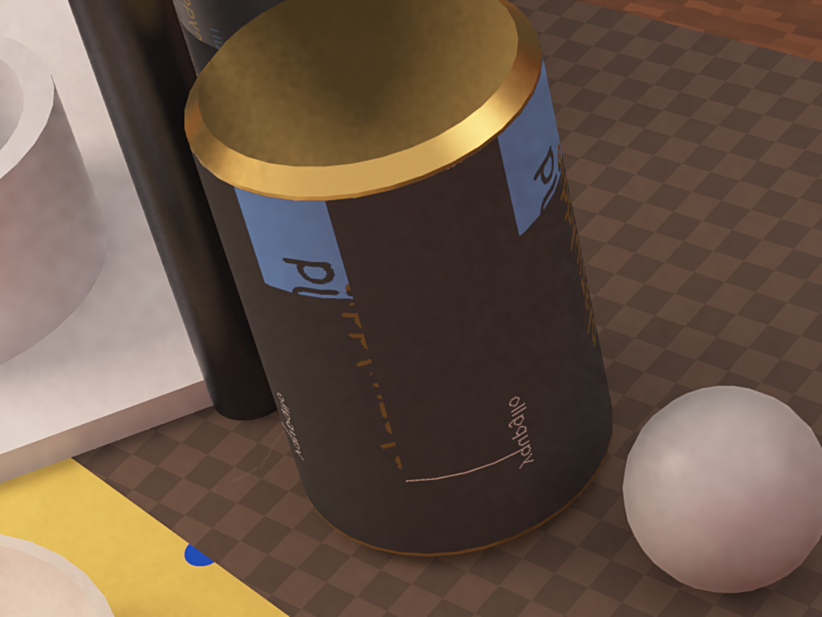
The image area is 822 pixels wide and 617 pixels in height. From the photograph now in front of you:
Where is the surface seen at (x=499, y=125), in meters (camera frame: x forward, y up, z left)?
(0.425, 0.035, -0.017)

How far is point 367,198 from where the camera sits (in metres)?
0.420

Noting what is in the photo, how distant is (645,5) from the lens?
1984mm

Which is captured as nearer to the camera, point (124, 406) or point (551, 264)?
point (551, 264)

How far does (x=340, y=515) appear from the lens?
0.490 m

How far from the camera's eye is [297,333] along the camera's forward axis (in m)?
0.451

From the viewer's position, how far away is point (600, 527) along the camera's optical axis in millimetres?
487

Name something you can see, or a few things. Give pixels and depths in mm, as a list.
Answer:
- ball (725, 489): 437 mm

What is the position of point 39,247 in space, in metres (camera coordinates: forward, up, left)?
(0.552, 0.015, 0.093)

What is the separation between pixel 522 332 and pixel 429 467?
0.121 ft

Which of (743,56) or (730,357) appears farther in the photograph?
(743,56)

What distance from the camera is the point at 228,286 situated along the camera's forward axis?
1.674ft

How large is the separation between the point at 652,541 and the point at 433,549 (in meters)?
0.056

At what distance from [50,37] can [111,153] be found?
7.1 centimetres

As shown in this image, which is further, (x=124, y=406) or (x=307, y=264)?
(x=124, y=406)

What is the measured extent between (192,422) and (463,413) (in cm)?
10.5

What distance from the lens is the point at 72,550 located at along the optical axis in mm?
515

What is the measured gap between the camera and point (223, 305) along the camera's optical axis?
0.513 m
